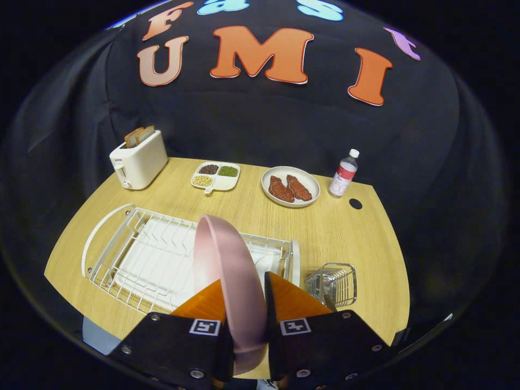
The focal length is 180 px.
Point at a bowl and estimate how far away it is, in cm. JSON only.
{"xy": [281, 171], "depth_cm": 61.7}
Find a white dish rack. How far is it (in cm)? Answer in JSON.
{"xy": [140, 271], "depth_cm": 31.7}
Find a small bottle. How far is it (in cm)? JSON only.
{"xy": [346, 169], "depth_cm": 47.0}
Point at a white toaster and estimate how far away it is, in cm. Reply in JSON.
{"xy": [140, 161], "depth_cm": 46.1}
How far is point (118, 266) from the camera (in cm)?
31.3
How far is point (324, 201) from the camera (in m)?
0.532
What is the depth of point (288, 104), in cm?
52.4
